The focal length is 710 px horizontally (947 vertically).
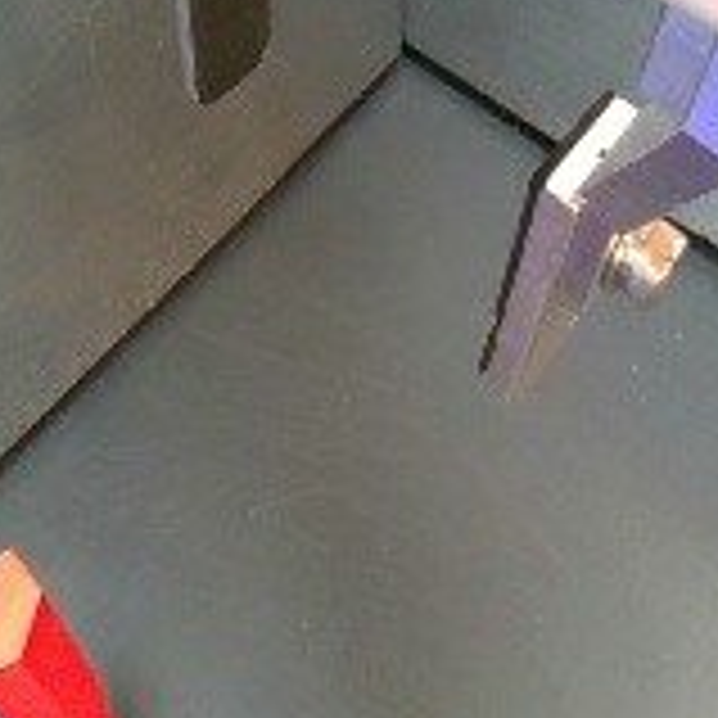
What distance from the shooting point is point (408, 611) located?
25.6 centimetres

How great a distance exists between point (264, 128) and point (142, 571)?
0.546 feet

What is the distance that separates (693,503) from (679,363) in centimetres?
5.0

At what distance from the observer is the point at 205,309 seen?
1.037 ft

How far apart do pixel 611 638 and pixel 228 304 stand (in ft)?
0.61

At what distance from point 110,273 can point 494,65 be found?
0.21 m

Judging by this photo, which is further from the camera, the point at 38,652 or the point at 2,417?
the point at 2,417

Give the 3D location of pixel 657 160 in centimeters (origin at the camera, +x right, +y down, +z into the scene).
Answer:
(4.3, -2.2, 10.4)

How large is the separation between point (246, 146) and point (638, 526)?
209 millimetres

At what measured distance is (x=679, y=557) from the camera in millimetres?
268

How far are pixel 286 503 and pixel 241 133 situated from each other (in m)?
0.14

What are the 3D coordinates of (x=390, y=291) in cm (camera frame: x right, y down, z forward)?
(1.4, -2.3, 32.3)

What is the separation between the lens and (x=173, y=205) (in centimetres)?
31.1

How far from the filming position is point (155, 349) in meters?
0.31

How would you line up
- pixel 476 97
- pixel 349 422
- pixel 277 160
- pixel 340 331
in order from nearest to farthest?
pixel 349 422 < pixel 340 331 < pixel 277 160 < pixel 476 97

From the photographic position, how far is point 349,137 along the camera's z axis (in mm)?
370

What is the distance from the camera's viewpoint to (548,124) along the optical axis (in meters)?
0.36

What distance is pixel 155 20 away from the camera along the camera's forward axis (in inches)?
11.97

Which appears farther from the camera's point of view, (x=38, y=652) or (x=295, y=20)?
(x=295, y=20)

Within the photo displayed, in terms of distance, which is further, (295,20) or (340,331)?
(295,20)

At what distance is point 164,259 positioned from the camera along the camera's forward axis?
1.013 feet

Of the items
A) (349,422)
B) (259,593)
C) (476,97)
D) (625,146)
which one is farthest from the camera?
(476,97)

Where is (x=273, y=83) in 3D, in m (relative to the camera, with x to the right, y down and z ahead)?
(-0.042, -0.101, 0.341)
